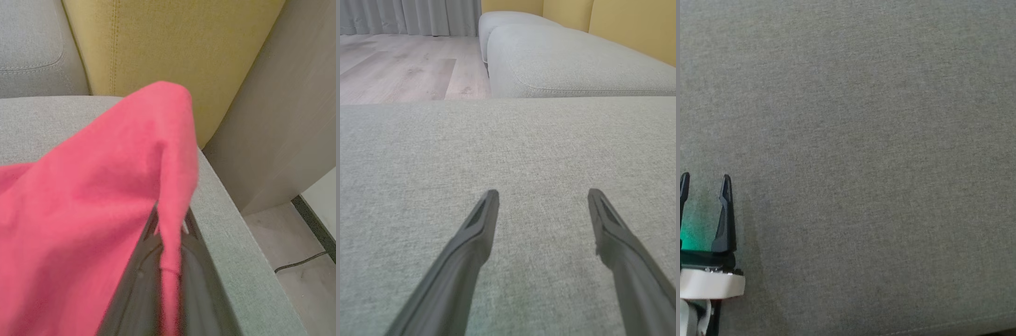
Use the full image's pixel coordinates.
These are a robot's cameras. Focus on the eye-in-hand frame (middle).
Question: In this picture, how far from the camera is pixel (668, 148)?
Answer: Pixel (668, 148) sits about 18.6cm away.

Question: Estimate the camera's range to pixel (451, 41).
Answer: Its depth is about 289.1cm.

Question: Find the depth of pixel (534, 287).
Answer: 10.0cm from the camera.

